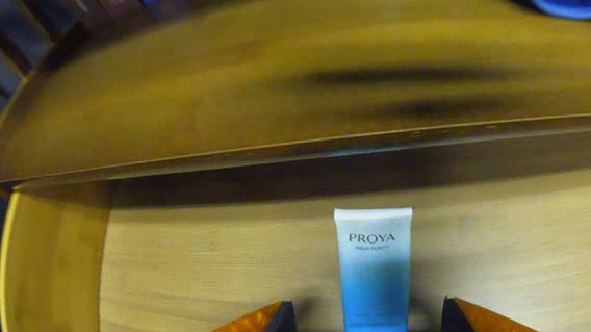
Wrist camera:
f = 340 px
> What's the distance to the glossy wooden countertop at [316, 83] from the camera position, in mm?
128 mm or so.
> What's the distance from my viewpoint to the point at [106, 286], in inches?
Roughly 9.8 in.
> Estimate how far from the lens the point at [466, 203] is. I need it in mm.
About 192 mm.
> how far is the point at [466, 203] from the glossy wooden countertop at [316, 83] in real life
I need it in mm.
Straight line: 134 mm.
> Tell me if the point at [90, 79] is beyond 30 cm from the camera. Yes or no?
no
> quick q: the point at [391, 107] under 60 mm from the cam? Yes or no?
no
